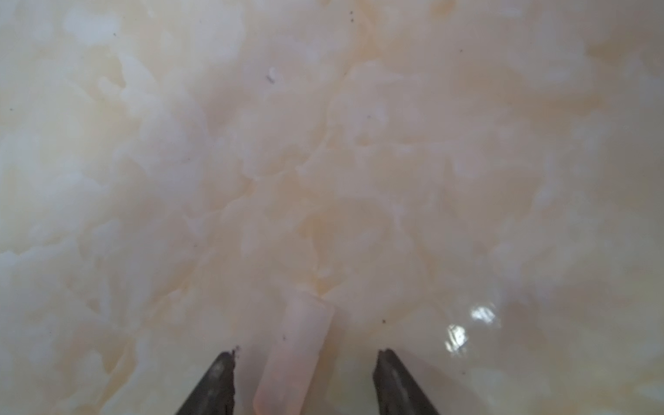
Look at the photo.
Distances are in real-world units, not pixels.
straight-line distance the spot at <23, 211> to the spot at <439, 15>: 17.7 centimetres
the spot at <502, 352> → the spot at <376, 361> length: 4.1 centimetres
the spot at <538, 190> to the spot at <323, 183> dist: 7.3 centimetres
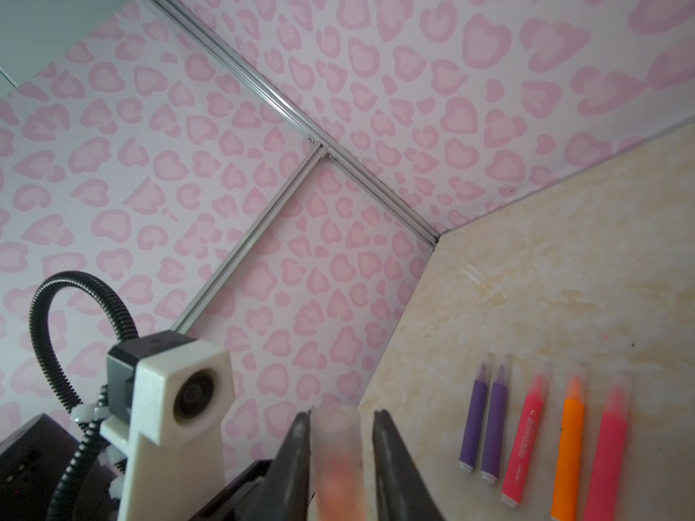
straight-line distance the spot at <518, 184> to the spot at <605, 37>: 24.7 centimetres
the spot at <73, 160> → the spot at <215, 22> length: 44.1 centimetres
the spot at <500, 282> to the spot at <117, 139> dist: 82.3 centimetres
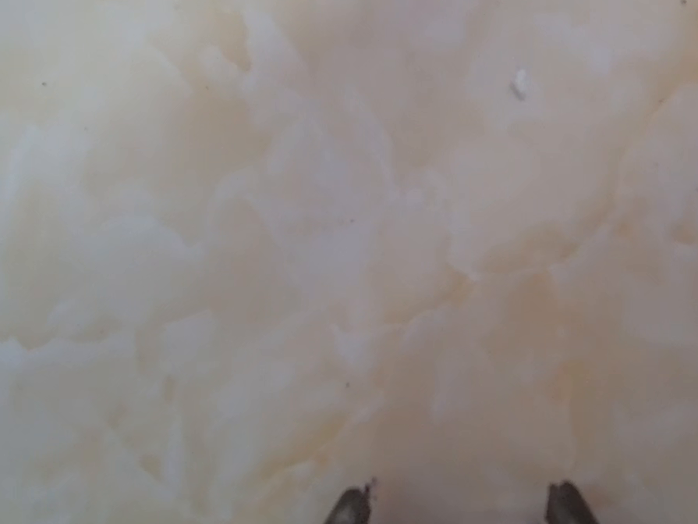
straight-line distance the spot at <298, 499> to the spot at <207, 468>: 2.0 centimetres
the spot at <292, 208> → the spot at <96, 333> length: 5.0 centimetres
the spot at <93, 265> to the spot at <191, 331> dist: 2.7 centimetres
